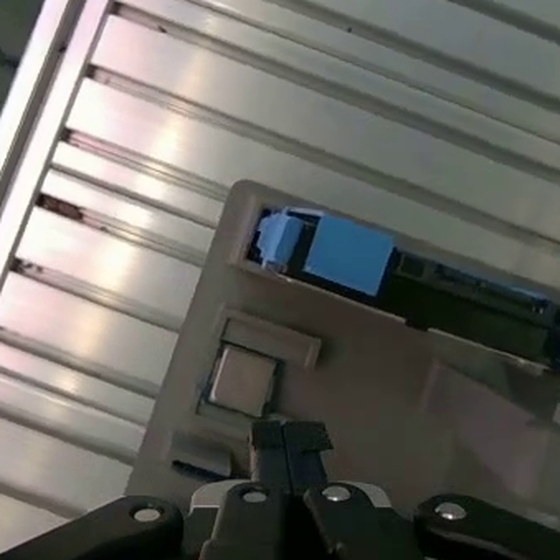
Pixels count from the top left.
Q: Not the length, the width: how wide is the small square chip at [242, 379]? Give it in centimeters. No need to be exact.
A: Roughly 3 centimeters
